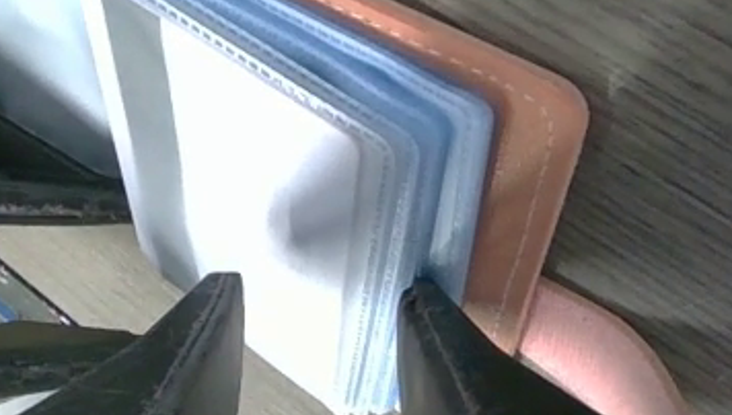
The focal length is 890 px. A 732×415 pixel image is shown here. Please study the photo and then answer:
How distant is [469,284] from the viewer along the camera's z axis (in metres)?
0.145

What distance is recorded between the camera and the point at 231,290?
5.35 inches

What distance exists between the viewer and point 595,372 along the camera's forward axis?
0.142 meters

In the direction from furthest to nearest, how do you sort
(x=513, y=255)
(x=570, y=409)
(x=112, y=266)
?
(x=112, y=266), (x=513, y=255), (x=570, y=409)

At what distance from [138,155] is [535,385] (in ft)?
0.312

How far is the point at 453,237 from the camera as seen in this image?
0.133 m

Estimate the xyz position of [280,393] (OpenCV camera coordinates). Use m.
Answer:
(-0.025, 0.054, 0.259)

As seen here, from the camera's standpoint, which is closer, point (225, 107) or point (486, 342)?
point (486, 342)

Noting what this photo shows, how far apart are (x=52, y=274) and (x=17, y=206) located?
0.494 feet

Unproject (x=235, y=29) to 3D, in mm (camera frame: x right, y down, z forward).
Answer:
(-18, -25, 124)

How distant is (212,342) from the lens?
0.111 meters

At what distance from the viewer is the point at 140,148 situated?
0.533 ft

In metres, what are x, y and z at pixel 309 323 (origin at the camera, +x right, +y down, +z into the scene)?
(-0.011, 0.022, 0.169)

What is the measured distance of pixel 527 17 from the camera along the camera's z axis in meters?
0.105

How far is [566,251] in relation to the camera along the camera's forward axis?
13.1 cm

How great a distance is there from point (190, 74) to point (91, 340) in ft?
0.305

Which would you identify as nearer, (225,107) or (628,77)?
(628,77)

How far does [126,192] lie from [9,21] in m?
0.040

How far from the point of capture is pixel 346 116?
0.385 ft

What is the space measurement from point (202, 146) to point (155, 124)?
1.1 centimetres

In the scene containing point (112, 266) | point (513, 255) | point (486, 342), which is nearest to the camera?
point (486, 342)

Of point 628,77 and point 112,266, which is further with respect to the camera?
point 112,266

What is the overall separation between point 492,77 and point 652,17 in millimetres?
22
